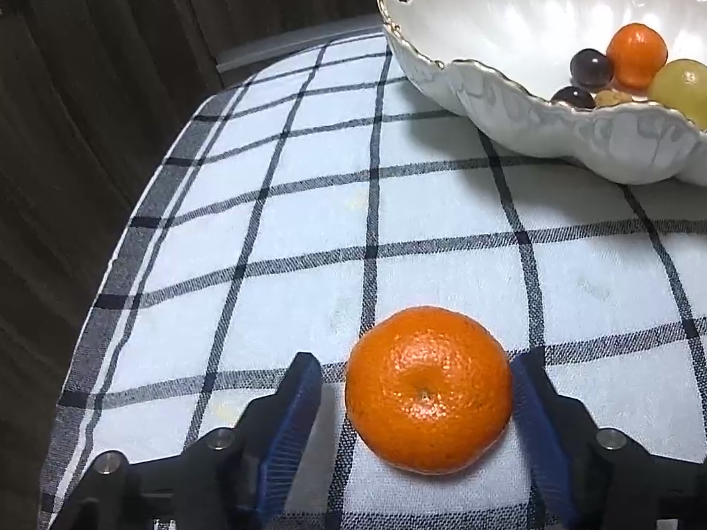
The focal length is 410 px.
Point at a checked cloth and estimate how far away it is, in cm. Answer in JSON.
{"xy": [318, 198], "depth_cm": 19.4}
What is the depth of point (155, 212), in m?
0.20
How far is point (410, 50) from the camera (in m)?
0.16
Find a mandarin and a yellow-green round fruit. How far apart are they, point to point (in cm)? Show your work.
Mandarin: pixel (428, 381), depth ≈ 9.6 cm
Yellow-green round fruit: pixel (686, 88), depth ≈ 15.8 cm
Difference in the image plane ≈ 17.5 cm
Depth difference = 15.8 - 9.6 = 6.2 cm
Total distance = √(difference in the image plane² + depth difference²) = √(17.5² + 6.2²) = 18.6 cm
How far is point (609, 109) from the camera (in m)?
0.11
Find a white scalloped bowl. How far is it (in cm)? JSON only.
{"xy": [487, 40], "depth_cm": 26.9}
